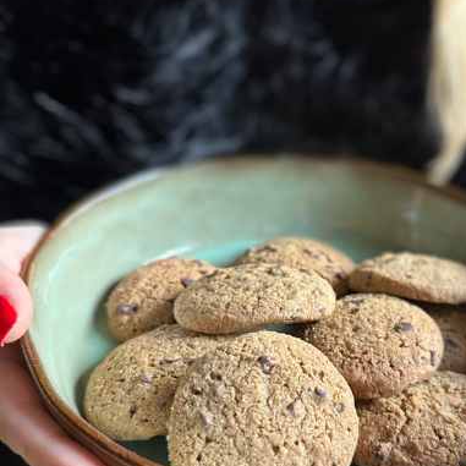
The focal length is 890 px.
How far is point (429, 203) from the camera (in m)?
0.412
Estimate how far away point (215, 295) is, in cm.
33.2
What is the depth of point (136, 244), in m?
0.395
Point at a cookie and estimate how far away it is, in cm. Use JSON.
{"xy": [266, 417], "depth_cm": 29.6}
